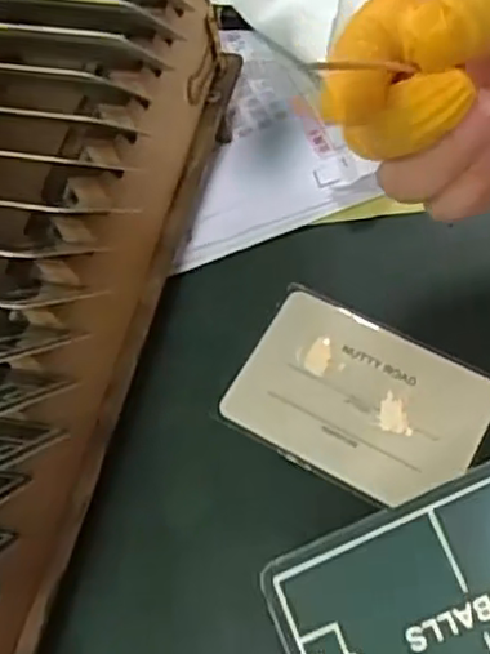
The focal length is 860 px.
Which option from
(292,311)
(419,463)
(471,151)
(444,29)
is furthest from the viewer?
(292,311)

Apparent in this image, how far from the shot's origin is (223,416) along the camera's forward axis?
0.31 meters

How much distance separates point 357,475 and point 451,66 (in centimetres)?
14.4

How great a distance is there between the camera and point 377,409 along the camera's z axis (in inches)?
11.75

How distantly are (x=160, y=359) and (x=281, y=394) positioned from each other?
0.05 m

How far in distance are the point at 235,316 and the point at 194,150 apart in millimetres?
66

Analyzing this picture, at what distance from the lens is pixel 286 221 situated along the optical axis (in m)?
0.33

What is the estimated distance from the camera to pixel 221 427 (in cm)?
30.6

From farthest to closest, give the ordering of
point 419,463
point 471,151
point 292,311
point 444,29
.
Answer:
1. point 292,311
2. point 419,463
3. point 471,151
4. point 444,29

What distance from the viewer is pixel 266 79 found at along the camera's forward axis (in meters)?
0.36

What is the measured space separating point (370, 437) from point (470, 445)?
33 millimetres

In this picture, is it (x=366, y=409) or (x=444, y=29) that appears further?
(x=366, y=409)

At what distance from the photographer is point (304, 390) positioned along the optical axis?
1.003 ft

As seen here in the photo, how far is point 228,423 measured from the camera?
0.31m

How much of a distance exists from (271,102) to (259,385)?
0.412ft

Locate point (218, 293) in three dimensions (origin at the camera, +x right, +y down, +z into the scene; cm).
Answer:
(-1.0, -1.3, 33.0)

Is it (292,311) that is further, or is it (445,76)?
(292,311)

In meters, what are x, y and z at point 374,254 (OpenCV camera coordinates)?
(0.049, -0.027, 0.324)

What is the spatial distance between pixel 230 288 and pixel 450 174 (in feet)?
0.41

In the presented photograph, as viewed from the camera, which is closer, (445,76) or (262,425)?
(445,76)

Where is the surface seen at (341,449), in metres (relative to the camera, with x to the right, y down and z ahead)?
(0.033, 0.041, 0.295)

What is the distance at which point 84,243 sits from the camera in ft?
1.01

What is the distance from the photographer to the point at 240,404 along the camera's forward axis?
12.14 inches
